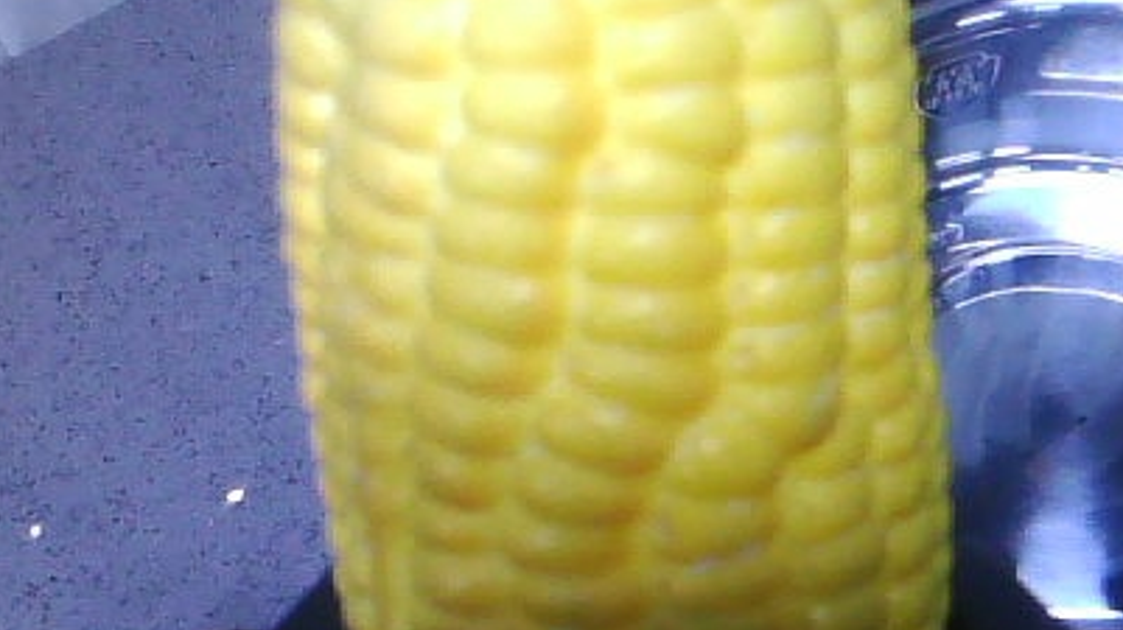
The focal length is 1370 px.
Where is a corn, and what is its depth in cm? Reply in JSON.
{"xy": [600, 127], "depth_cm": 7.6}
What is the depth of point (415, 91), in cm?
7.7
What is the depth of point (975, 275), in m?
0.467
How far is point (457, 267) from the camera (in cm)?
7.9
